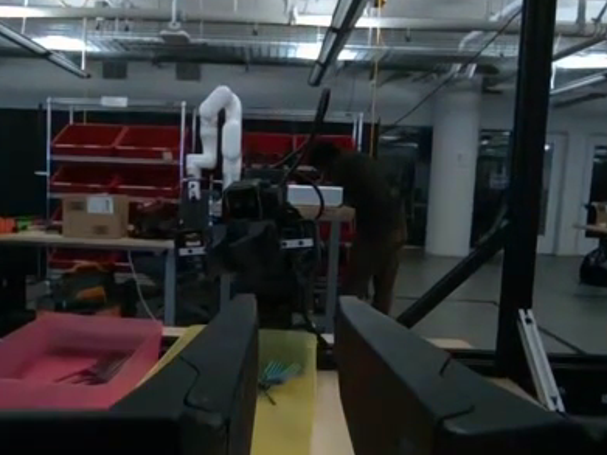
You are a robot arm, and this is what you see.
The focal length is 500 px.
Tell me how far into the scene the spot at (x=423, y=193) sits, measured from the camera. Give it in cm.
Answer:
Somewhere near 517.3 centimeters.
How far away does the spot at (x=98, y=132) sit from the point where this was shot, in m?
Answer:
That's 3.373 meters.
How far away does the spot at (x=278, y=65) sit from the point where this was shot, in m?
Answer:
Estimated at 5.055 meters.
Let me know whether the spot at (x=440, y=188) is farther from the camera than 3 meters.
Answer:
Yes
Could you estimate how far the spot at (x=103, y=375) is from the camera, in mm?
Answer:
672 millimeters, roughly.
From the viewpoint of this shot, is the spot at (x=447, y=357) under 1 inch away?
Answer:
No
